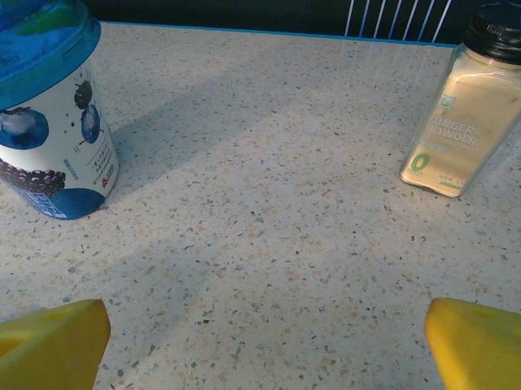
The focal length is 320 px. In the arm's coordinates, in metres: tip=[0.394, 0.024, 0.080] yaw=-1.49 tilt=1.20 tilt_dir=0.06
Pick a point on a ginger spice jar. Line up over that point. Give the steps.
Ginger spice jar: pixel (464, 114)
Where the gripper would land: (260, 376)
Gap right in the picture ≈ 0.108 m
Gap up in the picture ≈ 0.112 m
Picture right, in the arm's axes = (cos(yaw), sin(yaw)) = (cos(-1.49), sin(-1.49)) = (0.081, -0.997)
Picture up, in the arm's axes = (-sin(yaw), cos(yaw)) = (0.997, 0.081)
Move = gap right × picture right + gap up × picture up = 0.108 × (0.081, -0.997) + 0.112 × (0.997, 0.081) = (0.120, -0.099) m
Goal = tip + move = (0.394, 0.024) + (0.120, -0.099) = (0.514, -0.075) m
Length of the move = √(0.120² + (-0.099)²) = 0.156 m
Already lined up (within 0.02 m)? 0.156 ≥ 0.02, so no
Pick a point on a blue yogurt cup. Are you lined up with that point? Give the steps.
Blue yogurt cup: pixel (49, 114)
Where the gripper would land: (260, 376)
Gap right in the picture ≈ -0.098 m
Gap up in the picture ≈ 0.088 m
Picture right, in the arm's axes = (cos(yaw), sin(yaw)) = (cos(-1.49), sin(-1.49)) = (0.081, -0.997)
Picture up, in the arm's axes = (-sin(yaw), cos(yaw)) = (0.997, 0.081)
Move = gap right × picture right + gap up × picture up = -0.098 × (0.081, -0.997) + 0.088 × (0.997, 0.081) = (0.080, 0.105) m
Goal = tip + move = (0.394, 0.024) + (0.080, 0.105) = (0.474, 0.129) m
Length of the move = √(0.080² + 0.105²) = 0.132 m
Lined up (within 0.02 m)? 0.132 ≥ 0.02, so no
